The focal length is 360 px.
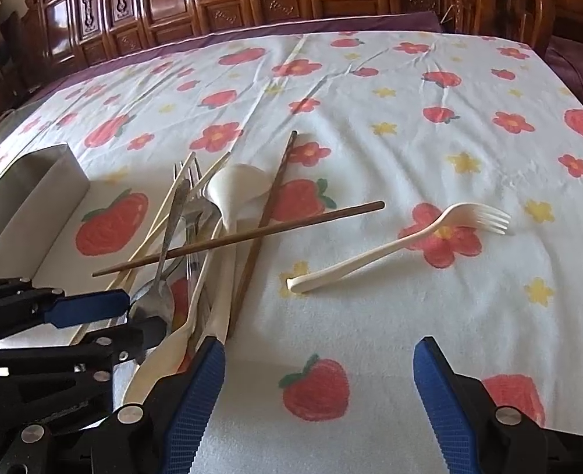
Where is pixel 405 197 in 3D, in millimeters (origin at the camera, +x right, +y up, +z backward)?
(81, 29, -246)

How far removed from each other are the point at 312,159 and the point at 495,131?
176mm

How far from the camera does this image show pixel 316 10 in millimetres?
1045

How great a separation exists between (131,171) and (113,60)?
133.1 cm

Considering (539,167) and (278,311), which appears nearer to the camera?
(278,311)

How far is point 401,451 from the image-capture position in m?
0.14

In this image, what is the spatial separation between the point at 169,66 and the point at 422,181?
54.1 cm

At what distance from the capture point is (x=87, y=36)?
1287 millimetres

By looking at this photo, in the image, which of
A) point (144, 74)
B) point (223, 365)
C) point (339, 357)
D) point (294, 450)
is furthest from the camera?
point (144, 74)

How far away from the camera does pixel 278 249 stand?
23.4 centimetres

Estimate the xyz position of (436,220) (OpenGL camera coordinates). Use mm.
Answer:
(97, 12, -227)

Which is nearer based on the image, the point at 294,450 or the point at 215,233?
the point at 294,450

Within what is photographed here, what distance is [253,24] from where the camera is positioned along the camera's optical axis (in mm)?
1130

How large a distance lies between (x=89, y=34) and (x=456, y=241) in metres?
1.77

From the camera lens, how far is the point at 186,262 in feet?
0.79

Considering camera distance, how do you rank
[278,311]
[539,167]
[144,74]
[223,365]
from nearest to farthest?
[223,365] → [278,311] → [539,167] → [144,74]

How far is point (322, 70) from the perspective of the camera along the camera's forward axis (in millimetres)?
428

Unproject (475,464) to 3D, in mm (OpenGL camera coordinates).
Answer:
(39, -49, -58)

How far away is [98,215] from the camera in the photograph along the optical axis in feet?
1.00

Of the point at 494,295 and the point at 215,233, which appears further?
the point at 215,233

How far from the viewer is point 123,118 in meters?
0.46

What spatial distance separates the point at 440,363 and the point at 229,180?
19.9 centimetres
